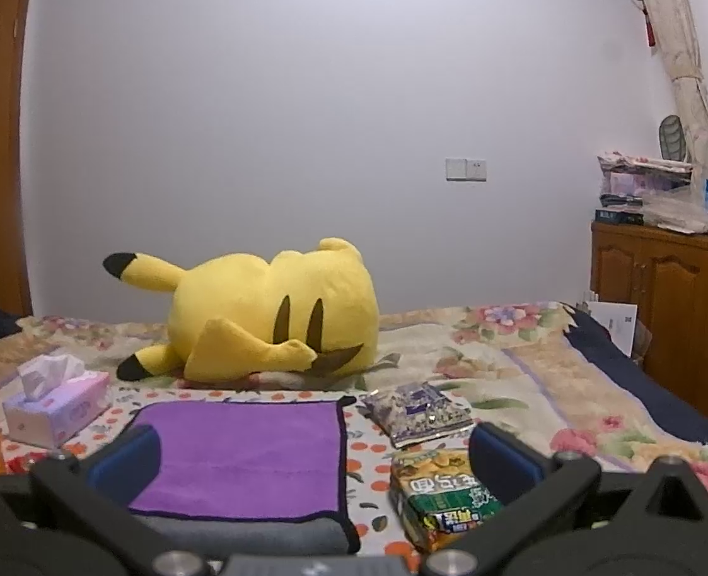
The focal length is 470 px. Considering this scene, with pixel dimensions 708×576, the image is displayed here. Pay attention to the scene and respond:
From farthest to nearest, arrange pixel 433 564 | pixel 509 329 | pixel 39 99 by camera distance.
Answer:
pixel 39 99 > pixel 509 329 > pixel 433 564

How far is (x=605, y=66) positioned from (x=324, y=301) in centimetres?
192.5

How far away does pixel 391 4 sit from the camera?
5.774 ft

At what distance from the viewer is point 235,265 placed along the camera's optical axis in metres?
0.854

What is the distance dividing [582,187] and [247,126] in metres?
1.488

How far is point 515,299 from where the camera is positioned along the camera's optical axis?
1990 millimetres

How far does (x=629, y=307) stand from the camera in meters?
1.605

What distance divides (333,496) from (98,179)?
1.925m

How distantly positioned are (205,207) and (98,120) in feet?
2.228

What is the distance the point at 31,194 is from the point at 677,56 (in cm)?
293.8

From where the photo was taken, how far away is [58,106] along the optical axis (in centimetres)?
176.5

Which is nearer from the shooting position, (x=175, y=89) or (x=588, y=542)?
(x=588, y=542)

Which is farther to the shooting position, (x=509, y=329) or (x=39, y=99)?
(x=39, y=99)

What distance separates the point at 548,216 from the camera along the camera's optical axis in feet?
6.315

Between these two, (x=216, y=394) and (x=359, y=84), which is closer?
(x=216, y=394)

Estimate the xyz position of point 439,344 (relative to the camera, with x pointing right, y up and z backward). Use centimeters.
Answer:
(19.1, -12.4, -102.3)

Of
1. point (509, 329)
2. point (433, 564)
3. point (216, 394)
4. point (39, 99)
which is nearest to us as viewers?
point (433, 564)

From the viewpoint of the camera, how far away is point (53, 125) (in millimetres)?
1779

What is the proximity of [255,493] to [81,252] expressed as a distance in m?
1.891

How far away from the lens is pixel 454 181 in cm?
189.6

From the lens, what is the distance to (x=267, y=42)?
177.4 cm

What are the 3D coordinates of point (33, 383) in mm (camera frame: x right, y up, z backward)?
(-421, -120, -500)

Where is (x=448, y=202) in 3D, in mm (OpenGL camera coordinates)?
(397, 360, -1911)
